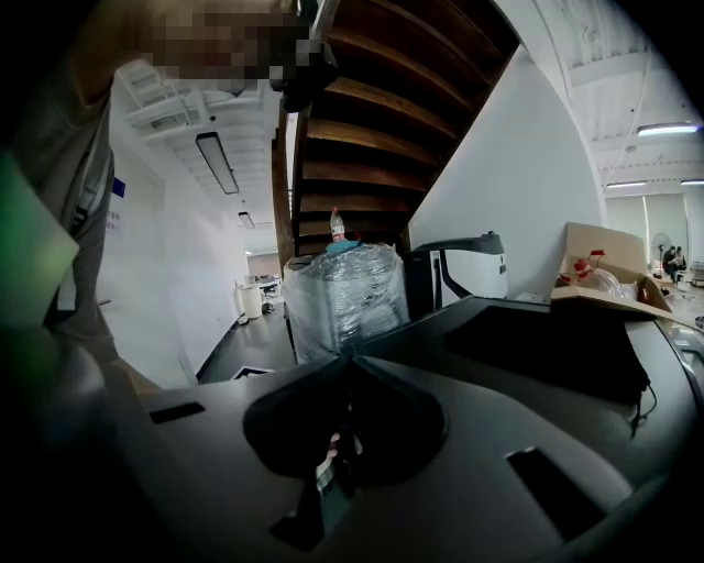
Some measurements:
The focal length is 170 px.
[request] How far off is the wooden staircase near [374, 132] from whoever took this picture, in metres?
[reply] around 0.927 metres
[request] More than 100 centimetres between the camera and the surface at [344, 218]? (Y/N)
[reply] Y
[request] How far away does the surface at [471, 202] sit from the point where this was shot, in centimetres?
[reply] around 113.8 centimetres
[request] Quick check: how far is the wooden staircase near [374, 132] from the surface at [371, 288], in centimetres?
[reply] around 106.8 centimetres
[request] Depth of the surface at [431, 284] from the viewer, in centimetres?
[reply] around 103.3 centimetres
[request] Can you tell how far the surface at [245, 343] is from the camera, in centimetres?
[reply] around 226.5 centimetres
